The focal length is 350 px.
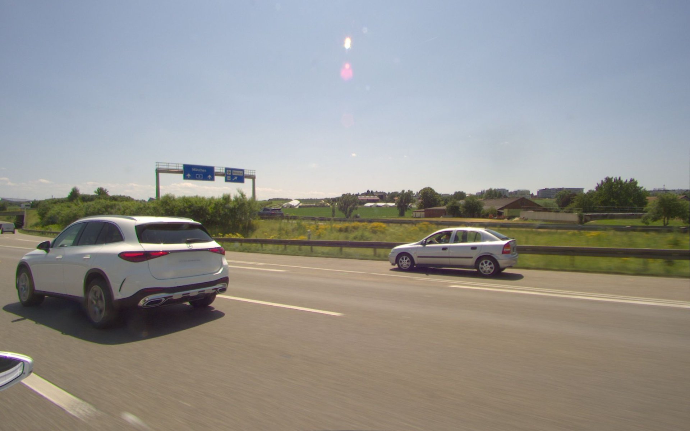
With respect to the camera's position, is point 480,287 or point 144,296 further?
point 480,287

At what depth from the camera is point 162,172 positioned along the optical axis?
56.7 meters

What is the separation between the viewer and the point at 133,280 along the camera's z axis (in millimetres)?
4749

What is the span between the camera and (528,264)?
9.72 meters

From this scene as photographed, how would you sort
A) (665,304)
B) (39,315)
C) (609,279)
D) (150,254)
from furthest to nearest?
1. (609,279)
2. (665,304)
3. (39,315)
4. (150,254)

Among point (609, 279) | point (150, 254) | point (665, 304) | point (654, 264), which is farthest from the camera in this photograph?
point (654, 264)

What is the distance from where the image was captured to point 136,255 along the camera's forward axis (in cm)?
469

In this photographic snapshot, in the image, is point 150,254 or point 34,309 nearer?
point 150,254

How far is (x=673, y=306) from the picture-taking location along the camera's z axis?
22.0 ft

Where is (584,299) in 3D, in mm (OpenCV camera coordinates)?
(5011, 1564, 7385)

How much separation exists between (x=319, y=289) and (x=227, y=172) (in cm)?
5962

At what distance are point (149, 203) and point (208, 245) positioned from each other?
136ft

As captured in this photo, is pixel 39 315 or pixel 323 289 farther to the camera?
pixel 323 289

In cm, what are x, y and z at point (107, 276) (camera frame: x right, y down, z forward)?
(-339, 74, 502)

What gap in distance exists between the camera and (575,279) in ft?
33.0

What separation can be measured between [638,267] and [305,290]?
34.3ft

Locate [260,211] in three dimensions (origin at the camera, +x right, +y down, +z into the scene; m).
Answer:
(-8.41, -0.98, 34.78)

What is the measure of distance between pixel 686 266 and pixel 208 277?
1503 cm

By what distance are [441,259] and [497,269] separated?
64.4 inches

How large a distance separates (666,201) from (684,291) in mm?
63340

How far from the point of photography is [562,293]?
26.6ft

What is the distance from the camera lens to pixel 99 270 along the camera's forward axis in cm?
515

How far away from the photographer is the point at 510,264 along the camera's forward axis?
394 inches
